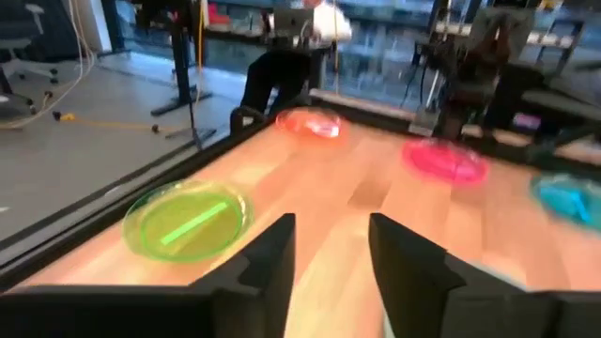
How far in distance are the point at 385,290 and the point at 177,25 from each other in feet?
8.04

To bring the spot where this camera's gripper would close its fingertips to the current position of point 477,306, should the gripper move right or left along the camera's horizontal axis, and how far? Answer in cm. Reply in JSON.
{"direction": "right", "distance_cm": 1.9}

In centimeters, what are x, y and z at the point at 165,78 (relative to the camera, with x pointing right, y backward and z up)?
(-163.2, -359.1, 111.6)

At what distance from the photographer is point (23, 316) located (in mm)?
36

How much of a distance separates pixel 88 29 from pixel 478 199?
4597 millimetres

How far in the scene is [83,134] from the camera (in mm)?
2409

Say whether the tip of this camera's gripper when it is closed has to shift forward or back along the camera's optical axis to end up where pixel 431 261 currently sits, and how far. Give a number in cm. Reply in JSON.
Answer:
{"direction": "back", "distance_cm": 4.0}

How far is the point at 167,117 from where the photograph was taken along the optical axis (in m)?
2.77

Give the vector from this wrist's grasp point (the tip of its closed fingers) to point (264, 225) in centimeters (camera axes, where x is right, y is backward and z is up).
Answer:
(-6.1, -29.4, -5.2)

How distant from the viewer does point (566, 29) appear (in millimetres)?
398

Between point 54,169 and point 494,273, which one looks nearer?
point 494,273

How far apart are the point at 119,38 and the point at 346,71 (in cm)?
291.7

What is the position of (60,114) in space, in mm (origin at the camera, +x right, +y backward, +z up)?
(-2158, -2675, 518)

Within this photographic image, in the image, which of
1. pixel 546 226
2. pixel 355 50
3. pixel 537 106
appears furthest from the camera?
pixel 355 50

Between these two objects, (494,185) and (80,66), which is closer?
(494,185)

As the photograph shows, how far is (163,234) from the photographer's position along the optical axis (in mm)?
375

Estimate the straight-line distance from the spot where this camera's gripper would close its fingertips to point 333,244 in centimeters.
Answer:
28.4

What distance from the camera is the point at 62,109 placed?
278.5 cm

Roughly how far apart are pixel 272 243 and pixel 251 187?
1.320 ft

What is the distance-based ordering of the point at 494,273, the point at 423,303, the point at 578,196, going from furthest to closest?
the point at 578,196, the point at 494,273, the point at 423,303

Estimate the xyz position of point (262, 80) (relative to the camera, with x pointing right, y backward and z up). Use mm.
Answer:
(-310, -2315, 701)

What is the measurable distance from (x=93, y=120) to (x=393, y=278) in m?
3.18

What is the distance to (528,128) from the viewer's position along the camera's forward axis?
0.84 m

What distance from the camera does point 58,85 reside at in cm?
329.2

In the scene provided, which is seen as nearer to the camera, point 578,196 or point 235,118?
point 578,196

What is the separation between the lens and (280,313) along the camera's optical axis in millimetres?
77

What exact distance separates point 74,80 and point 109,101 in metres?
0.92
